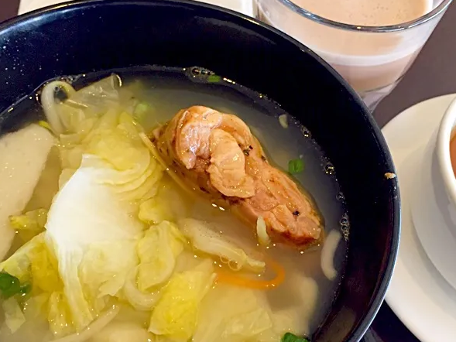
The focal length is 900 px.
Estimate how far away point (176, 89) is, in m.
0.36
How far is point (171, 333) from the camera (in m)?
0.30
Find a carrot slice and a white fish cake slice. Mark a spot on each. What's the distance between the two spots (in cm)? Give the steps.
Carrot slice: pixel (252, 281), depth ≈ 32.0 cm
White fish cake slice: pixel (3, 193), depth ≈ 32.5 cm
Gap across the image ≈ 9.6 cm
Depth gap = 32.5 - 32.0 = 0.5 cm
Total distance = sqrt(gap across the image^2 + depth gap^2) = sqrt(9.6^2 + 0.5^2) = 9.6 cm
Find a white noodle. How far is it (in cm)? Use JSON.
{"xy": [77, 336], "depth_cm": 30.1}
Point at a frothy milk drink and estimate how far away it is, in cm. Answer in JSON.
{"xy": [351, 1], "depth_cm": 36.6}
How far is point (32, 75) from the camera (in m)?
0.34
